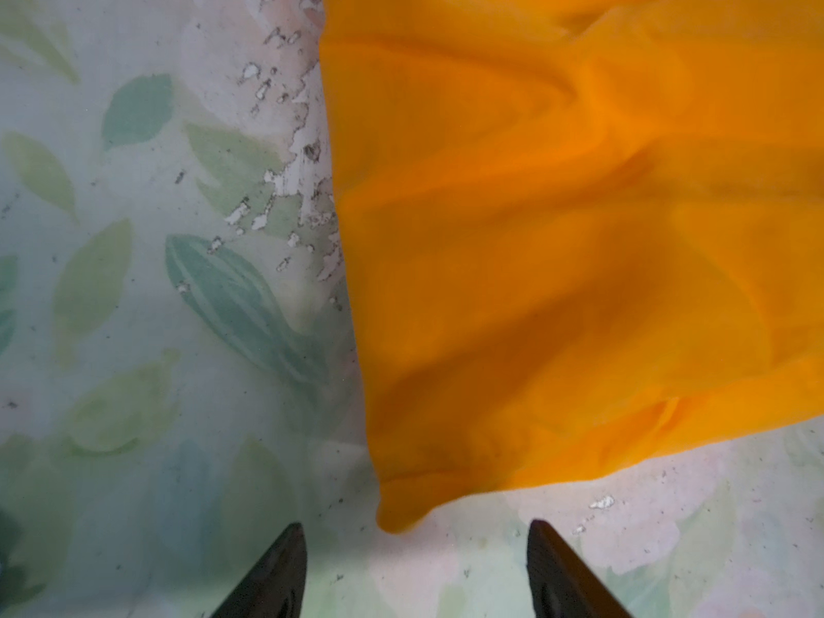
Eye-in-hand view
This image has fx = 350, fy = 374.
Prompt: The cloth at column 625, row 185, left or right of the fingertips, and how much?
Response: Probably 5.8cm to the right.

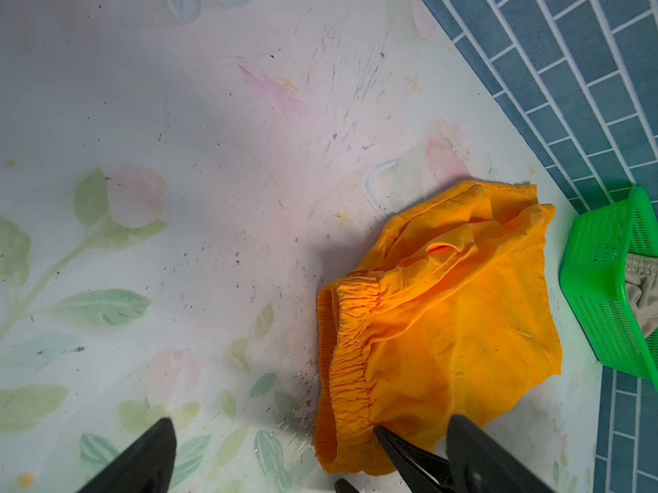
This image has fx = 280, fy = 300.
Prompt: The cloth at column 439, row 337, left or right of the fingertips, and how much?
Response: Probably 14.6cm to the right.

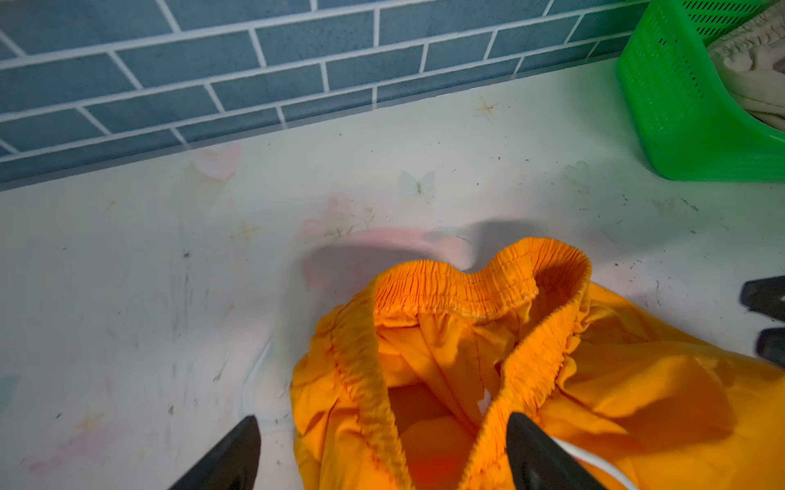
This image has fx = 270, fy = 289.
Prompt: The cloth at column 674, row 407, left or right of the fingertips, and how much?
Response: Probably 20.4cm to the right.

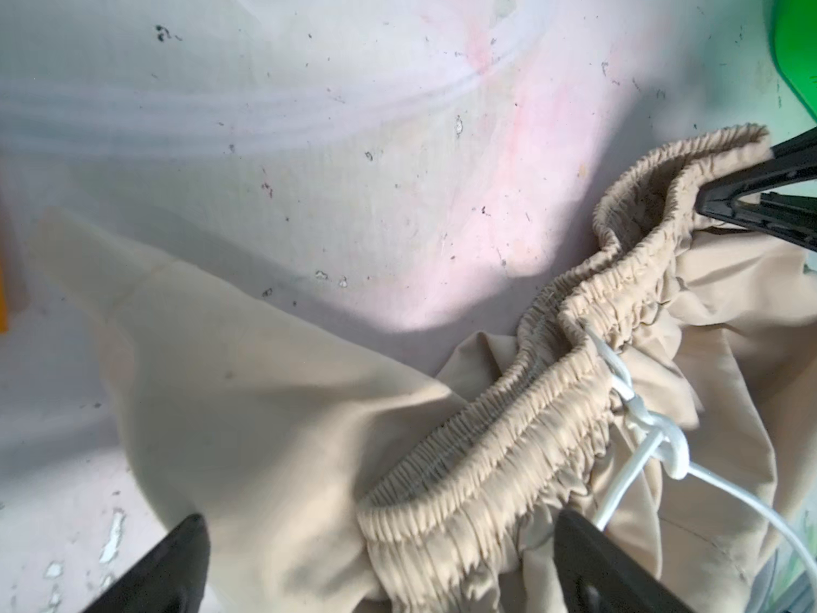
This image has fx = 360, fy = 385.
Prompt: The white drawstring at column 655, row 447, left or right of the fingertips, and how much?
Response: Probably 12.0cm to the right.

